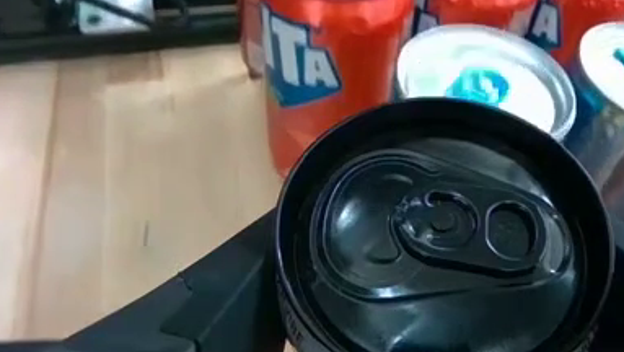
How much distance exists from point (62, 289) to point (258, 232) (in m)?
0.243

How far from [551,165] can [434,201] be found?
0.87 inches

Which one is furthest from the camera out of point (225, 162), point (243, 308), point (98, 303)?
point (225, 162)

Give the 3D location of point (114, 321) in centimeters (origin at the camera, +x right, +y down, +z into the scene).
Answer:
(-2.3, 1.7, 6.7)

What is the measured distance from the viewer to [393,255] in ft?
0.266

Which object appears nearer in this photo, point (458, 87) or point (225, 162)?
point (458, 87)

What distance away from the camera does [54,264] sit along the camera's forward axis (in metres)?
0.310

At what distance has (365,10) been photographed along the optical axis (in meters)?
0.198

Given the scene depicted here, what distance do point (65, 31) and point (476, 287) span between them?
40.0 centimetres

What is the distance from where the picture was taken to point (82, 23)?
16.02 inches

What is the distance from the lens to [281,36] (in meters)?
0.211

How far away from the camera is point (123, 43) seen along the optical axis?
41.5cm

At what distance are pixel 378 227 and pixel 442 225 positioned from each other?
1.0 cm

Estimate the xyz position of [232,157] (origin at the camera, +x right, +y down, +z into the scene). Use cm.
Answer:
(-5.1, -1.3, 36.2)

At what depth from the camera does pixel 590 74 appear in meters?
0.149

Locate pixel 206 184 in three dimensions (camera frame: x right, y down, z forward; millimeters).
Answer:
(-65, 5, 346)

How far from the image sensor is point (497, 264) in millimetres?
78

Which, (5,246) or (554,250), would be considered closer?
(554,250)

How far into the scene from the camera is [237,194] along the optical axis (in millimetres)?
342

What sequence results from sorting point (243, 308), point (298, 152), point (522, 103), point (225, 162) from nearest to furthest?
point (243, 308) → point (522, 103) → point (298, 152) → point (225, 162)

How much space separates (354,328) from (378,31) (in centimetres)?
15.0

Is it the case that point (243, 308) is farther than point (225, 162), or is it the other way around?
point (225, 162)

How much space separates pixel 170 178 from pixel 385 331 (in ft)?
0.951
